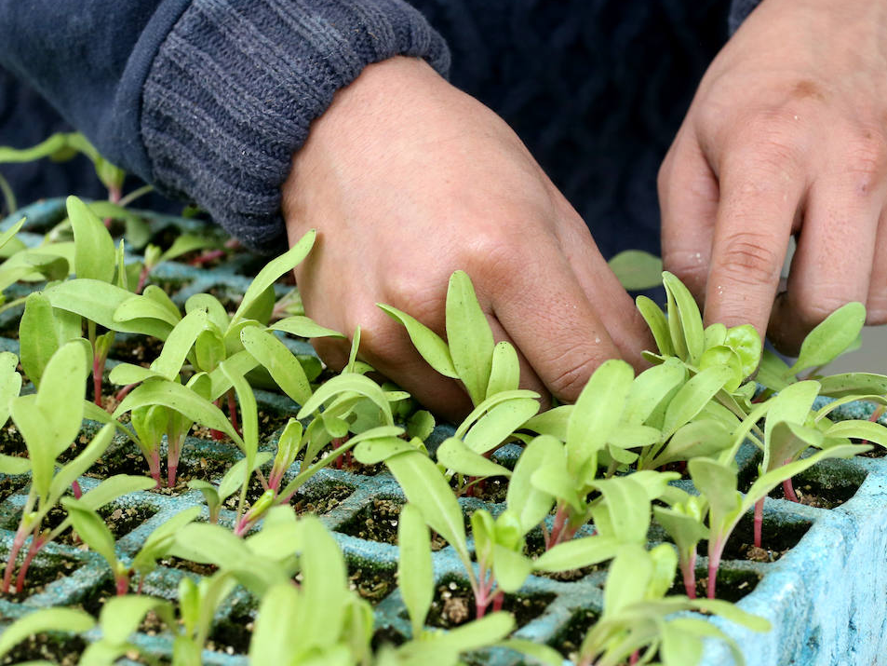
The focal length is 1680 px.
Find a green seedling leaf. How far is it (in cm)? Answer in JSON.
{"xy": [468, 336], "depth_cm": 50.1}
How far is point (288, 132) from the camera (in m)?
0.56
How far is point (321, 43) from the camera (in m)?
0.56
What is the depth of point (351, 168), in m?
0.55
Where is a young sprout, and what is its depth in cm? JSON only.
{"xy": [44, 451], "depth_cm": 43.4}
